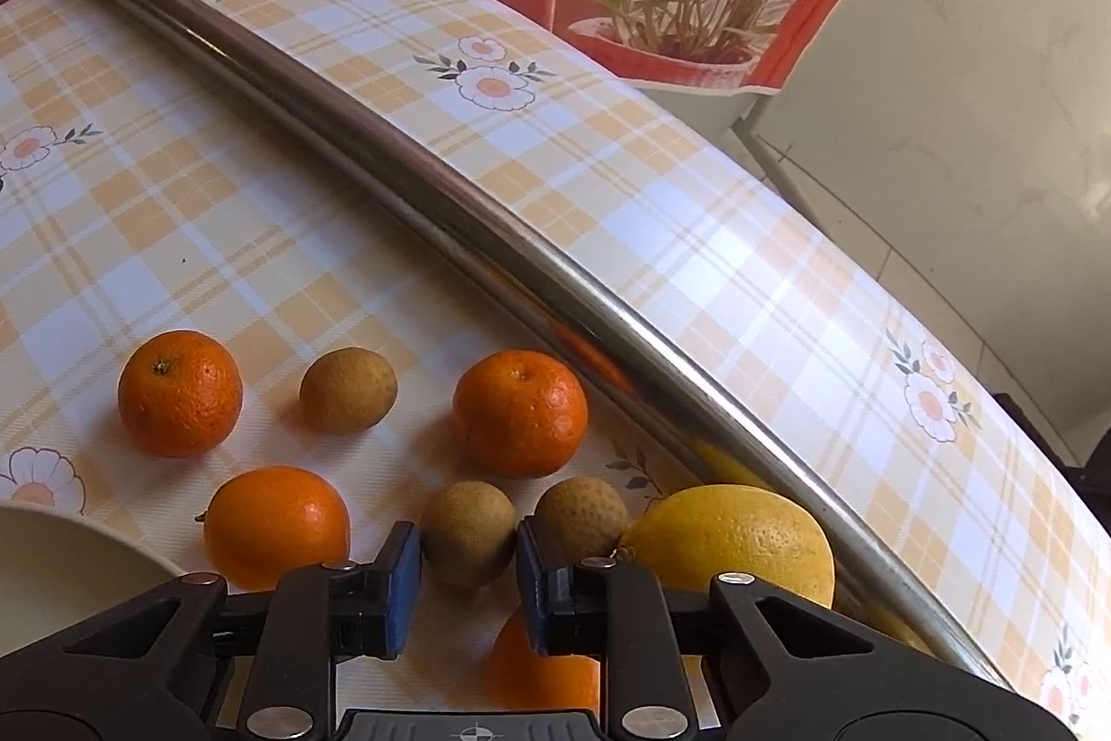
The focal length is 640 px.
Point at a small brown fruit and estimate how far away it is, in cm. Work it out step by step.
Pixel: (349, 389)
Edges: (300, 403), (396, 378)
Size in pixels = √((396 − 300)² + (403 − 378)²) = 99 px
Physical size ≈ 3.0 cm
Distance = focal length × physical size ÷ size in pixels = 640 × 3.0 ÷ 99 = 19.4 cm
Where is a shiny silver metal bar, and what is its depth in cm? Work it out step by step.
Pixel: (529, 274)
Edges: (510, 311), (559, 249)
Size in pixels = √((559 − 510)² + (311 − 249)²) = 79 px
Physical size ≈ 2.7 cm
Distance = focal length × physical size ÷ size in pixels = 640 × 2.7 ÷ 79 = 21.9 cm
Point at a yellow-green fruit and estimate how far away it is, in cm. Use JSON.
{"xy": [703, 531], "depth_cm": 14.9}
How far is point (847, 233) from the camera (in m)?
1.079
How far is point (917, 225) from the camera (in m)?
1.014
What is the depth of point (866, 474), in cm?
22.4
